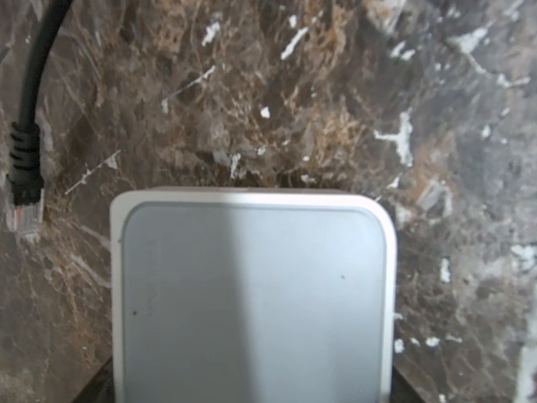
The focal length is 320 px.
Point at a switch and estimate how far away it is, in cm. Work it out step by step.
Pixel: (254, 292)
Opposite edges: (112, 331), (393, 331)
Apparent span = 393 − 112 = 281 px
True span ≈ 6.5 cm
Depth = focal length × true span ÷ apparent span = 320 × 6.5 ÷ 281 = 7.4 cm
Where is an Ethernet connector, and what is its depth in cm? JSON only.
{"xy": [24, 213], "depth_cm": 13.9}
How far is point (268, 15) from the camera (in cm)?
9.5
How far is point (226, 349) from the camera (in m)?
0.073
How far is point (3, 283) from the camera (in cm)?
15.8
